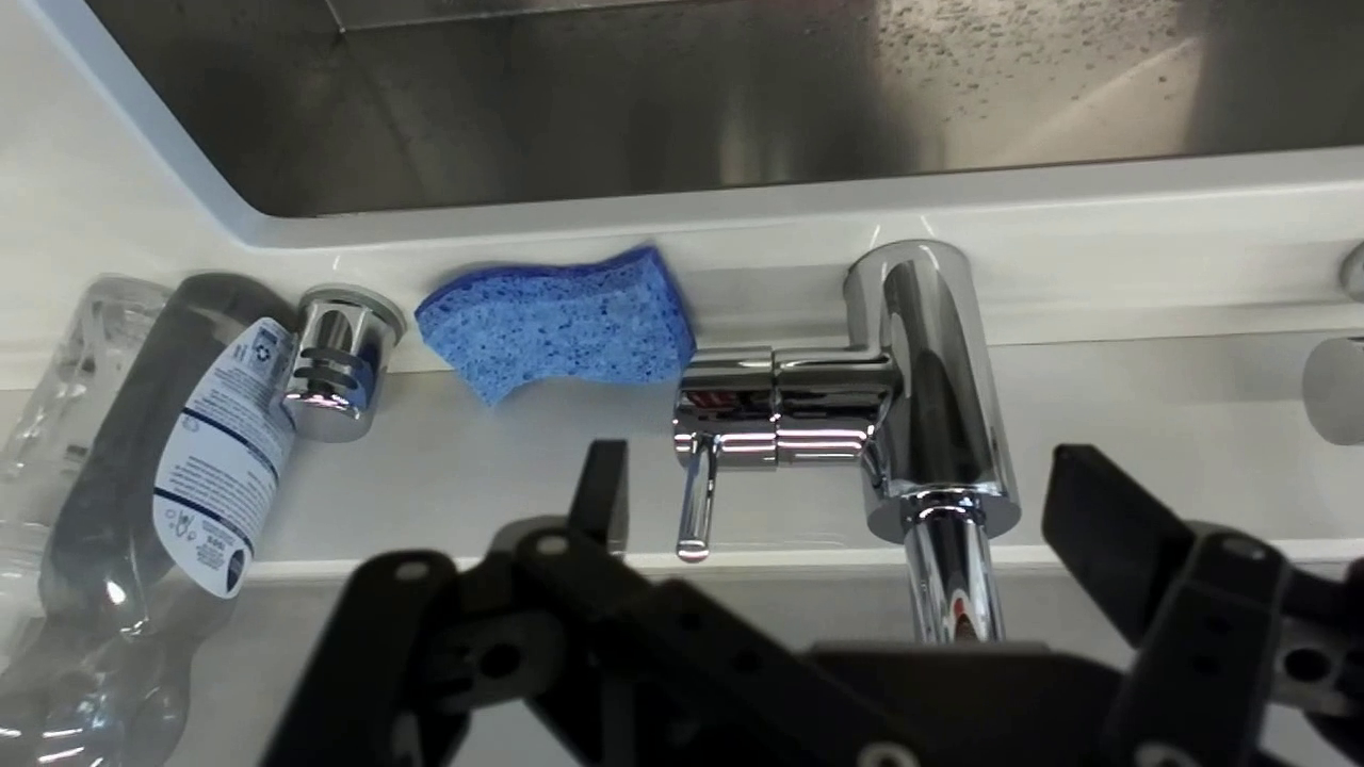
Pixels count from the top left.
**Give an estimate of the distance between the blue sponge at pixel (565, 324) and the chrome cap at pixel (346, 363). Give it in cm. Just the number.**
9

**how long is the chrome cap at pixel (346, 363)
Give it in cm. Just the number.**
7

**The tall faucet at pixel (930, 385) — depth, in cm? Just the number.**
29

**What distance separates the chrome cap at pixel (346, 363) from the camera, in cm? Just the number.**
33

